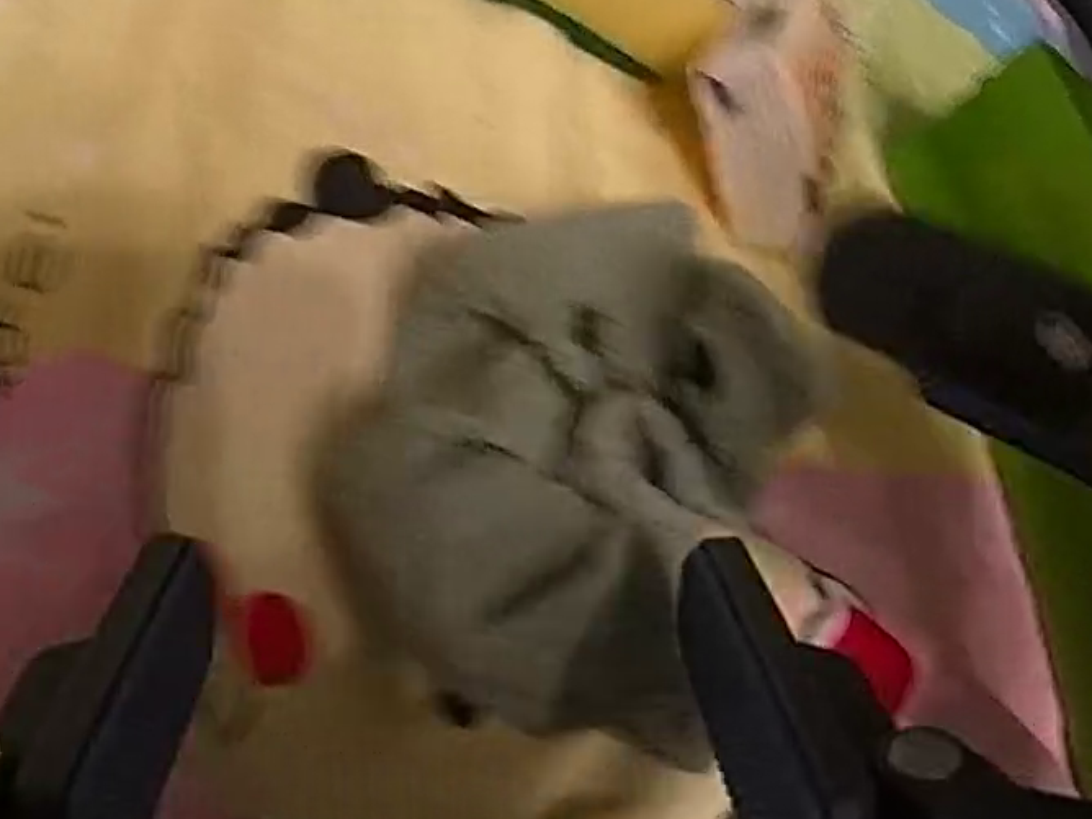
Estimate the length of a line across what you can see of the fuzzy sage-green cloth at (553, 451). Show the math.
Actual span ≈ 6.5 cm
Endpoints: (372, 397), (746, 510)
Apparent span = √((746 − 372)² + (510 − 397)²) = 391 px
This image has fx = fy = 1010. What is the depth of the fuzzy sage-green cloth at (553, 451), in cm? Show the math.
Depth = focal length × actual span / apparent span = 1010 × 6.5 / 391 = 16.8 cm
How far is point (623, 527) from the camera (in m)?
0.145
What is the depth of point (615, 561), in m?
0.141
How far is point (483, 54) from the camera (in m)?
0.232
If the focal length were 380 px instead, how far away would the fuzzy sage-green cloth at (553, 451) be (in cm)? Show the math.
Depth = focal length × actual span / apparent span = 380 × 6.5 / 391 = 6.3 cm
